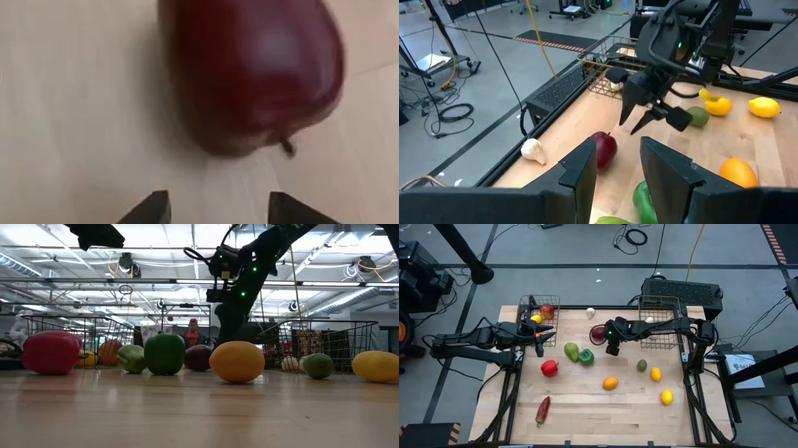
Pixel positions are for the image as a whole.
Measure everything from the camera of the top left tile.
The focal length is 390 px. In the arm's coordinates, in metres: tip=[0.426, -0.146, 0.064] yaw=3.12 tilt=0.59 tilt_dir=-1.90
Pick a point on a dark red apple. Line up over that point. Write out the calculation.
Dark red apple: pixel (250, 39)
Going straight down, the gripper lands at: (177, 214)
Gap right in the picture ≈ 0.013 m
Gap up in the picture ≈ 0.055 m
Picture right, in the arm's axes = (cos(yaw), sin(yaw)) = (cos(3.12), sin(3.12)) = (-1.000, 0.022)
Picture up, in the arm's axes = (-sin(yaw), cos(yaw)) = (-0.022, -1.000)
Move = gap right × picture right + gap up × picture up = 0.013 × (-1.000, 0.022) + 0.055 × (-0.022, -1.000) = (-0.014, -0.055) m
Goal = tip + move = (0.426, -0.146) + (-0.014, -0.055) = (0.412, -0.201) m
Distance to move = √((-0.014)² + (-0.055)²) = 0.057 m
Lined up to begin with (within 0.02 m)? 0.057 ≥ 0.02, so no
